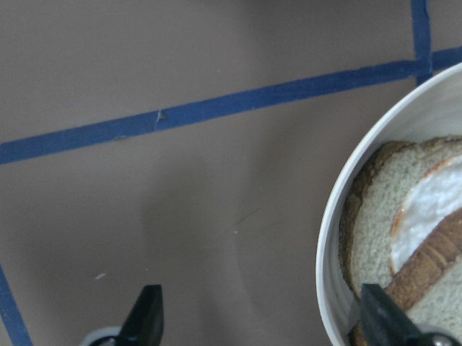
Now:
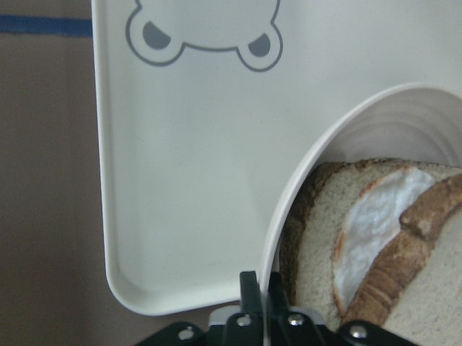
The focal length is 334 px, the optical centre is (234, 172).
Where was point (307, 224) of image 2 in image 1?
moved
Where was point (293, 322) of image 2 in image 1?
on the gripper
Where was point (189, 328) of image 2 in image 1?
on the gripper
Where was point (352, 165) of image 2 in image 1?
moved
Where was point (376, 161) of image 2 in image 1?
moved
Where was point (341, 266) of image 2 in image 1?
moved
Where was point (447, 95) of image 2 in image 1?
out of view
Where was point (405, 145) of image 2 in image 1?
out of view
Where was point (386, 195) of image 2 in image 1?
moved
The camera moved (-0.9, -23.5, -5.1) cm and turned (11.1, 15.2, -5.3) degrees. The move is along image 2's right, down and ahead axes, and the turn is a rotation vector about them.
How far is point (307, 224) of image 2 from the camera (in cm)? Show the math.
Match in image 1: it moved, so can't triangulate
Estimated depth ≈ 16.4 cm
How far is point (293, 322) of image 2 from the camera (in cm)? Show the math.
Match in image 1: it moves with the camera, so can't triangulate
Estimated depth ≈ 11.2 cm
